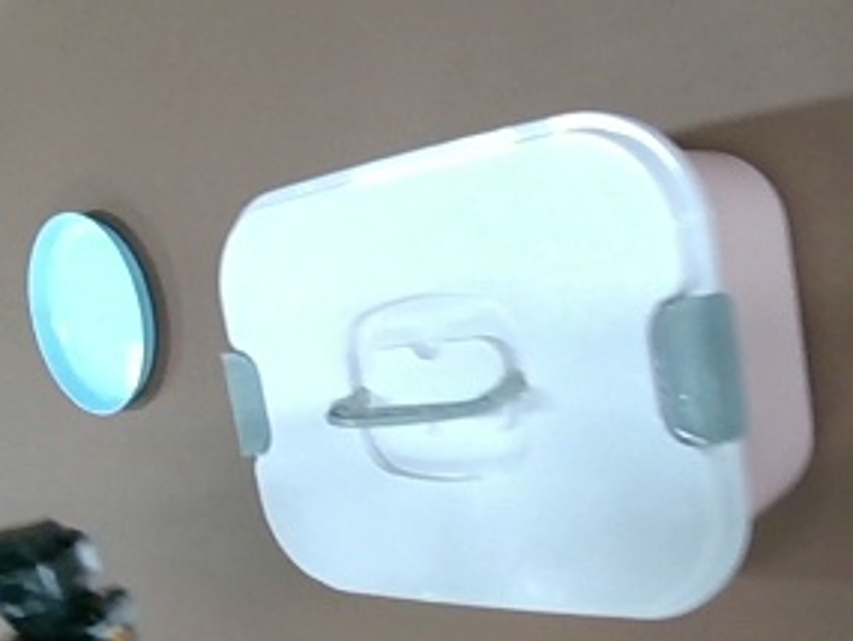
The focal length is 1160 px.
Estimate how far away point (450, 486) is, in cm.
61.2
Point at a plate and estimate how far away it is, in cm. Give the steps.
Pixel: (91, 298)
Opposite edges: (80, 214), (105, 413)
Size in pixels = √((105 - 80)² + (413 - 214)²) = 201 px
Physical size ≈ 18.3 cm
Distance = focal length × physical size / size in pixels = 1160 × 18.3 / 201 = 105.6 cm
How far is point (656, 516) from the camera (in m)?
0.531
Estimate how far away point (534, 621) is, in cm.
80.6
